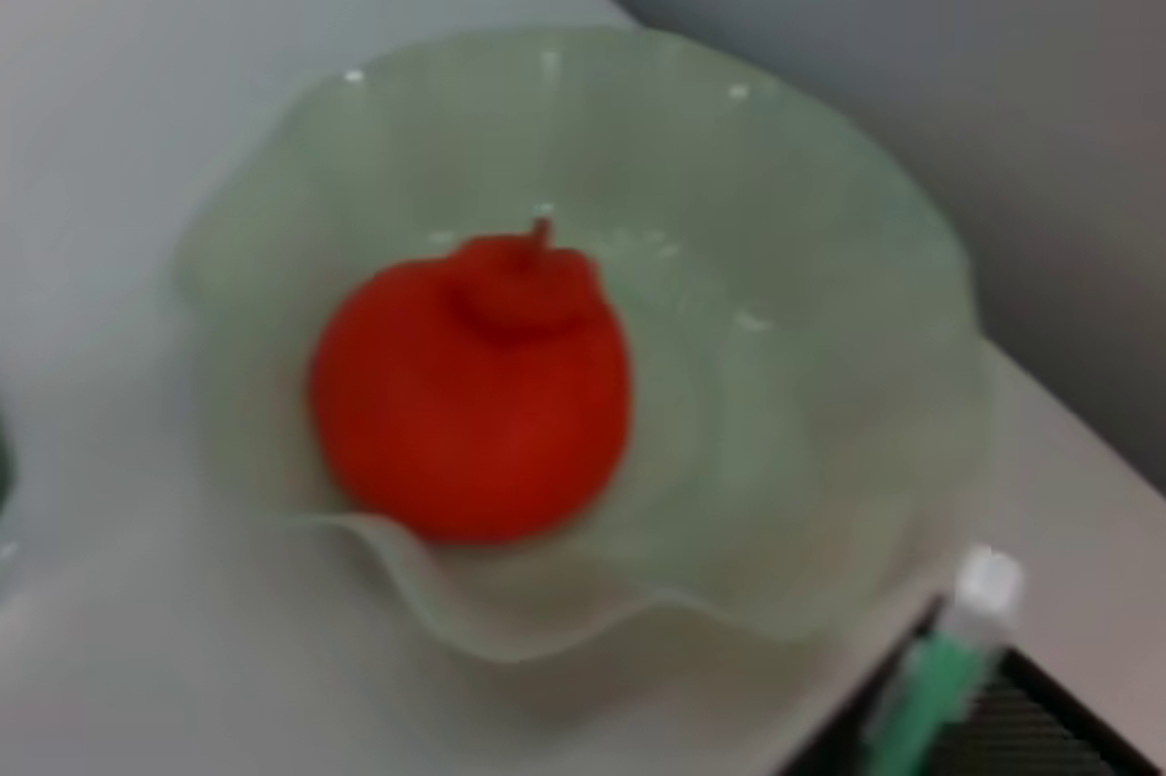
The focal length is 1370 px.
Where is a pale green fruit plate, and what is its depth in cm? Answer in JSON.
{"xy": [783, 275], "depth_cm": 42.9}
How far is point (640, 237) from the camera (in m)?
0.450
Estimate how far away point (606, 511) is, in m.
0.386
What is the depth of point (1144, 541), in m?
0.402
